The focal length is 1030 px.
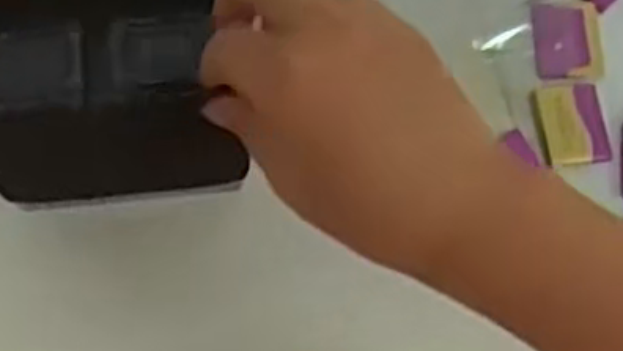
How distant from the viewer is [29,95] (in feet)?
1.253

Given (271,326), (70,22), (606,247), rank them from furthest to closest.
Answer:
(271,326), (70,22), (606,247)

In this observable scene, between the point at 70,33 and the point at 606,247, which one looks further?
the point at 70,33

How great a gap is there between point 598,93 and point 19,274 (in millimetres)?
292

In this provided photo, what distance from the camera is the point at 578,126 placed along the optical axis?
1.663 feet

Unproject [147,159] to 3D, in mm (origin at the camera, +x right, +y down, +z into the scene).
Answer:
(-74, -7, 462)

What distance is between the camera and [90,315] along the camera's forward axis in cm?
46.6

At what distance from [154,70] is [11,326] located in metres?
0.158

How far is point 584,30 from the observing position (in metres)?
0.524

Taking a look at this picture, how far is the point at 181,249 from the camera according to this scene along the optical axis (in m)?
0.466

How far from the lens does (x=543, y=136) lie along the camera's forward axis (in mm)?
507

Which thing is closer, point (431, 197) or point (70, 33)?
point (431, 197)

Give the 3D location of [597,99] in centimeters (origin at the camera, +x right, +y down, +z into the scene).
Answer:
(13.9, -3.7, 51.5)

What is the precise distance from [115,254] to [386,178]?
203 millimetres

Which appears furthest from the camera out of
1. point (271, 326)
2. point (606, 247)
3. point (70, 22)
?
point (271, 326)

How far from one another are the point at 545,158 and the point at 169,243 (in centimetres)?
18.4

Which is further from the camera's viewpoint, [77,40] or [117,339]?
[117,339]

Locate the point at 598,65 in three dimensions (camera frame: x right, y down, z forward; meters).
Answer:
(0.142, -0.055, 0.522)

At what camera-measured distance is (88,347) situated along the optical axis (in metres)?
0.465

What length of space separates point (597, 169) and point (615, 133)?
0.85 inches

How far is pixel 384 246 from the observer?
0.307 m

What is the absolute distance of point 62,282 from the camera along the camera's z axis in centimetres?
46.8
